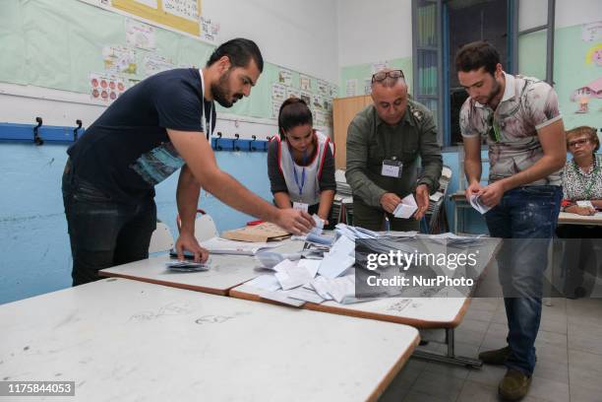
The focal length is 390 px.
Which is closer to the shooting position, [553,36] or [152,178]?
[152,178]

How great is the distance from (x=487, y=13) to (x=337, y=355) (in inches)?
190

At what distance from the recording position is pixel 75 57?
7.02 ft

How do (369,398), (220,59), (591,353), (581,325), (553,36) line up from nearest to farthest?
(369,398) < (220,59) < (591,353) < (581,325) < (553,36)

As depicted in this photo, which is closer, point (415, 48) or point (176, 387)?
point (176, 387)

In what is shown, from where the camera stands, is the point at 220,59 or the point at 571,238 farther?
the point at 571,238

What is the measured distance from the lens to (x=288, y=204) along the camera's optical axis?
6.84 ft

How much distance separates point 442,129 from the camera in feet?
14.3

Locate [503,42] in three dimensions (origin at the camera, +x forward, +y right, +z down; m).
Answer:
(4.18, 2.16, -1.69)

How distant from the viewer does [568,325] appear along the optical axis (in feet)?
7.44

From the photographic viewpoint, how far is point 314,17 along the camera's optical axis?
14.5 ft

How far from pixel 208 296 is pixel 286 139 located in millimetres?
1206

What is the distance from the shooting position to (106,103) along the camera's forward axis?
2.31 meters

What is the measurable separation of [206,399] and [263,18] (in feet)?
11.9

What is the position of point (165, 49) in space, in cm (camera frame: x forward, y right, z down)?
(267, -92, -103)

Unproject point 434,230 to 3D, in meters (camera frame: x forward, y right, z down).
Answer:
(4.12, 1.41, 0.31)

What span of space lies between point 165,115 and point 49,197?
50.1 inches

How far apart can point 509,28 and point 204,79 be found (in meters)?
3.92

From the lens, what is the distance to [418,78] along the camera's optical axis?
4.38m

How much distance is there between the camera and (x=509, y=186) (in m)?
1.43

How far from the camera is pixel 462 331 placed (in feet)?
7.32

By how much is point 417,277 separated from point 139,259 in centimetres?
105

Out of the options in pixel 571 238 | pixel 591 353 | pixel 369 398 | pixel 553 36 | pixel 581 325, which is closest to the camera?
pixel 369 398
